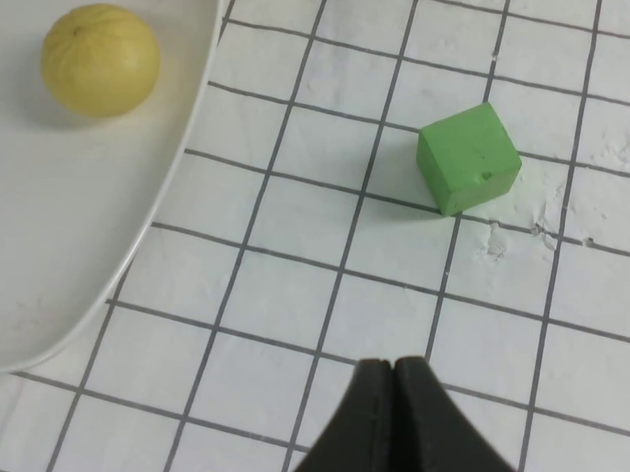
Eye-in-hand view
Point to the green cube, then give the depth in centimeters. If it isn't there, say "can't see it". <467, 159>, 27.6 cm
Can you see a yellow bun? Reply YES or NO. YES
